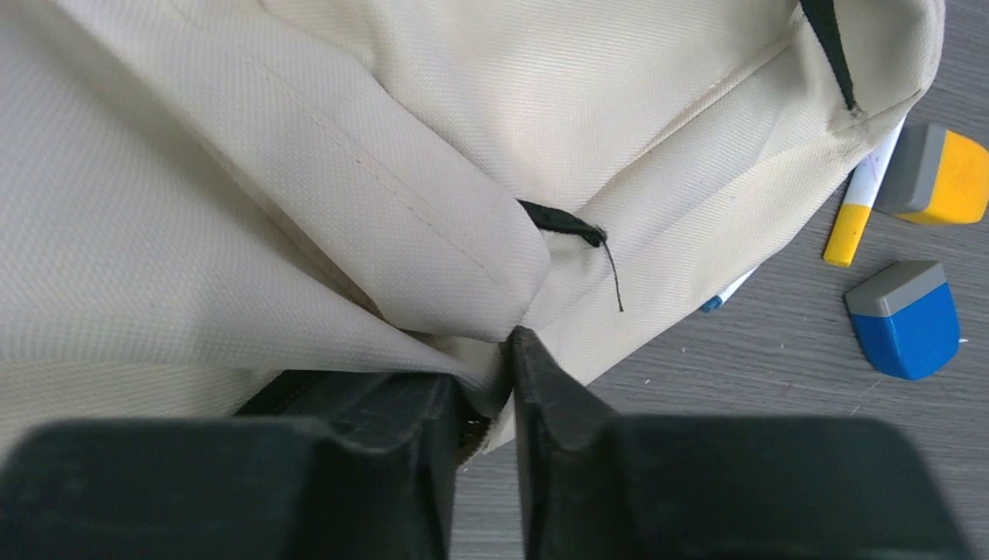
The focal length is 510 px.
Measured horizontally, which side edge of the photo is a shorter distance from the blue eraser near <900, 303>: right or left?
right
If you rotated this photo by 180 degrees, would the yellow eraser near <935, 183> be the higher of the two, compared with the blue eraser near <900, 303>?
no
If the blue eraser near <900, 303> were slid right in the camera's view with the gripper held still, would the two get closer?
no
